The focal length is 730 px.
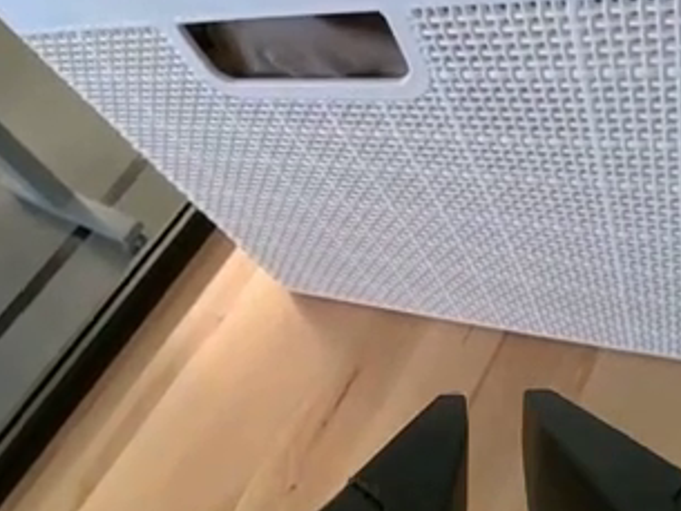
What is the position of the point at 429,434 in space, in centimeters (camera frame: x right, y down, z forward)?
(1.1, 2.2, 8.7)

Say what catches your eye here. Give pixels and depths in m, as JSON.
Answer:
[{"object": "basket", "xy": [550, 139], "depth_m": 0.218}]

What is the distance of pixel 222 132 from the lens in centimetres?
28.9

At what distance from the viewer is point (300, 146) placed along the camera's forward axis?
0.276 metres

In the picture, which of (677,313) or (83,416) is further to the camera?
(83,416)

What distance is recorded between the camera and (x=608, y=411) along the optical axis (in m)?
0.299

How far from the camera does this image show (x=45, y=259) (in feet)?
7.105

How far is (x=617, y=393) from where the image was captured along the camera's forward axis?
30.3 centimetres

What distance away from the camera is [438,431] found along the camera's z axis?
0.288 feet

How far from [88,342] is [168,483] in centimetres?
11.6

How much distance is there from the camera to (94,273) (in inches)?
79.64

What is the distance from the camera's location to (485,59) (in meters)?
0.201

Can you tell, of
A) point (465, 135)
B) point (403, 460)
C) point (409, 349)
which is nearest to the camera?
point (403, 460)

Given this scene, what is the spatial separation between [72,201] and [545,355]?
6.541 ft

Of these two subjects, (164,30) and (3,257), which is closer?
(164,30)

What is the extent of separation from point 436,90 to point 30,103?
117.85 inches

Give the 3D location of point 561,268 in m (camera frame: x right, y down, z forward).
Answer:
(0.088, 0.005, 0.278)

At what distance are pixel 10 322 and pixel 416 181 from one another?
200.9 centimetres
